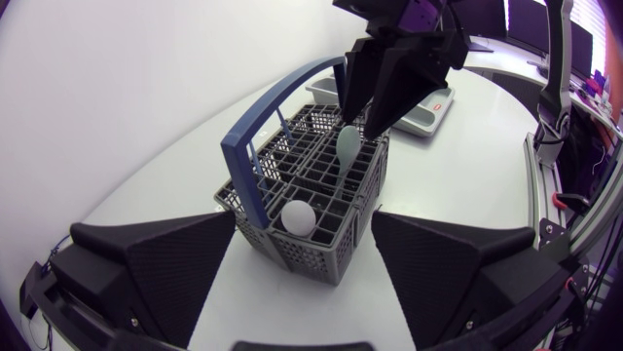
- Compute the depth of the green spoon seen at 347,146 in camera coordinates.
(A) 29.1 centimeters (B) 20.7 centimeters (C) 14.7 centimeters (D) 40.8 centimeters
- B
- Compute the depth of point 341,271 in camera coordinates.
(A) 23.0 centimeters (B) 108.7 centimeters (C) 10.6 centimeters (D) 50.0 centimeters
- A
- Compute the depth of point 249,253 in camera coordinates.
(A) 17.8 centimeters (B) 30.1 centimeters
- B
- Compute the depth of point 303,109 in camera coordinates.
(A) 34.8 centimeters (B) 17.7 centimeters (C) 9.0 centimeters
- A
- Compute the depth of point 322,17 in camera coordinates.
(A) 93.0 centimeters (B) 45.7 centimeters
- A
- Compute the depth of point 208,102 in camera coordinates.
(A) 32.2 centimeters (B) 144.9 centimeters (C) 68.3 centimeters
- C
